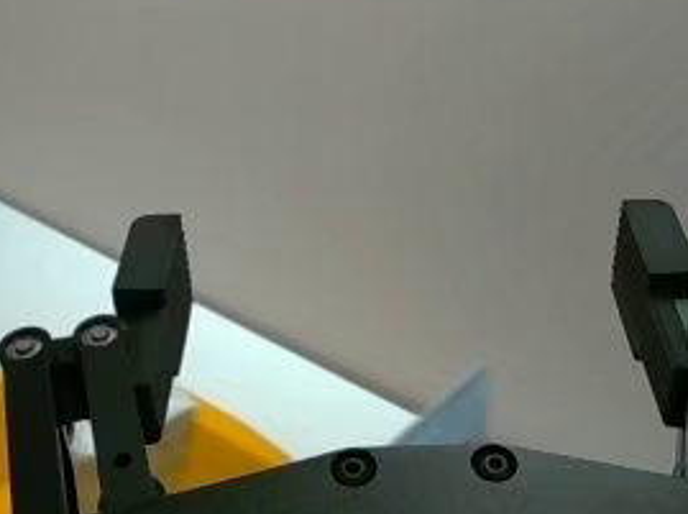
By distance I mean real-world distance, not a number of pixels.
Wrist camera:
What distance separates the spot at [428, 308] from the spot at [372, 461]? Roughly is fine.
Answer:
47 centimetres
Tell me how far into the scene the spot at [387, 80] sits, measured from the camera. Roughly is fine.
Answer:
56 centimetres
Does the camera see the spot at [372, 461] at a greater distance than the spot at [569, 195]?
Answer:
No
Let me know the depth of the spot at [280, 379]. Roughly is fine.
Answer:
68 centimetres
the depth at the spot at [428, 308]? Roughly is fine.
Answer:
60 centimetres
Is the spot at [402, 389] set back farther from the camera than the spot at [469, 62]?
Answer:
Yes
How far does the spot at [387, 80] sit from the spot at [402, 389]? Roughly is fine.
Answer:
20 centimetres
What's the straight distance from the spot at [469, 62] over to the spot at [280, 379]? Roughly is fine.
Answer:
26 centimetres
